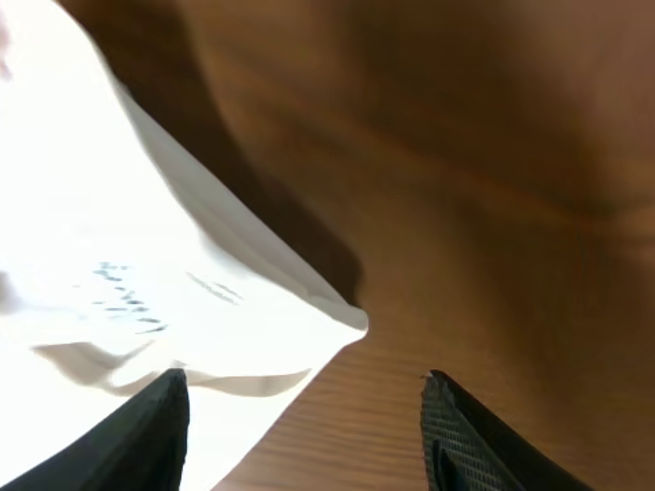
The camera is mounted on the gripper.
<question>How big is the depth gap between the point at x=640, y=348 and the point at x=93, y=401?</question>
<answer>2.9 in</answer>
<question>Check which of the point at x=426, y=85 and the point at x=19, y=216 is farther from the camera.</question>
<answer>The point at x=426, y=85</answer>
<question>If you measured straight from the point at x=93, y=401 to the point at x=352, y=202 with a ruler, what would you get?</question>
<answer>5.8 in</answer>
<question>How far off is the point at x=352, y=202 from whoever took this picture?</question>
<answer>8.4 in</answer>
<question>Is the point at x=141, y=96 more than 4.6 in from where the picture was taken? Write 1 for yes and 0 for no.</question>
<answer>1</answer>
<question>Tell me how far into the scene the point at x=262, y=205 sits, measured from the camera.</question>
<answer>8.0 in</answer>
<question>What is the distance between the point at x=426, y=85 and the point at x=262, y=205, measured point to point?</question>
<answer>4.0 in</answer>
